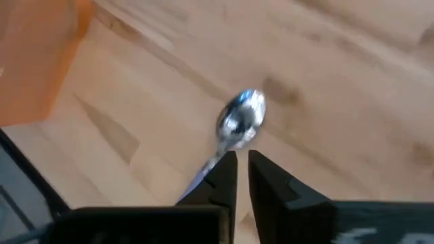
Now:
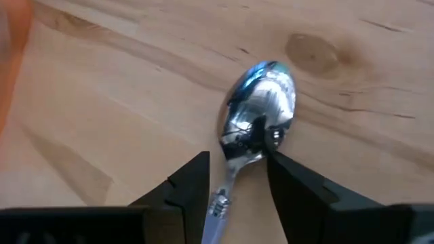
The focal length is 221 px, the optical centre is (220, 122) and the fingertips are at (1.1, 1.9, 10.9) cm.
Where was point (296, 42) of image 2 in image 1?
[269, 81]
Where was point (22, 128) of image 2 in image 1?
[75, 95]
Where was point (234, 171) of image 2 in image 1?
[222, 149]
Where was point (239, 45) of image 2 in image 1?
[235, 74]
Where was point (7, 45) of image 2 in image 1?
[74, 32]
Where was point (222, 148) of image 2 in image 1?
[217, 135]
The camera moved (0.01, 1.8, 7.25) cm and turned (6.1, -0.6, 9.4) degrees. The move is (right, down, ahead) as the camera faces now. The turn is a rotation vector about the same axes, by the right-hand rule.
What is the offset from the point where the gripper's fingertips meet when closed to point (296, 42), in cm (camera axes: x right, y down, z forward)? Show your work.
Match in image 1: (269, 81)
Lens distortion: small
Corrected for the turn = (269, 81) rotated by (-6.1, 0.6, -9.4) degrees = (265, 97)
Parallax in y = 97 − 42 = 55 px
Pixels from centre = 97 − 122 = -25 px
Depth = (focal length × move down − pixels from centre × move ahead) / parallax = (221 × 1.8 − (-25) × 7.25) / 55 = (397.8 − (-181.25)) / 55 = 579.05 / 55 = 10.5 cm
Right of the camera = (x − centre x) × depth / focal length = (296 − 220) × 10.5 / 221 = 3.6 cm
Down from the camera = (y − centre y) × depth / focal length = (42 − 122) × 10.5 / 221 = -3.8 cm
From the fingertips = (right, down, depth) − fingertips = (3.6, -3.8, 10.5) − (1.1, 1.9, 10.9) = (2.5, -5.7, -0.4) cm
Between the fingers? no
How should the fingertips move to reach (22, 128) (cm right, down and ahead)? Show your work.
Match in image 1: (75, 95)
Lens distortion: small
Corrected for the turn = (75, 95) rotated by (-6.1, 0.6, -9.4) degrees = (78, 142)
Parallax in x = 78 − 22 = 56 px
Pixels from centre = 78 − 220 = -142 px
Depth = (focal length × move right − pixels from centre × move ahead) / parallax = (221 × 0.01 − (-142) × 7.25) / 56 = (2.21 − (-1029.5)) / 56 = 1031.71 / 56 = 18.4 cm
Right of the camera ≈ -16.8 cm
Down from the camera ≈ 0.5 cm
From the fingertips = (right, down, depth) − fingertips = (-16.8, 0.5, 18.4) − (1.1, 1.9, 10.9) = (-17.9, -1.4, 7.5) cm
Between the fingers? no
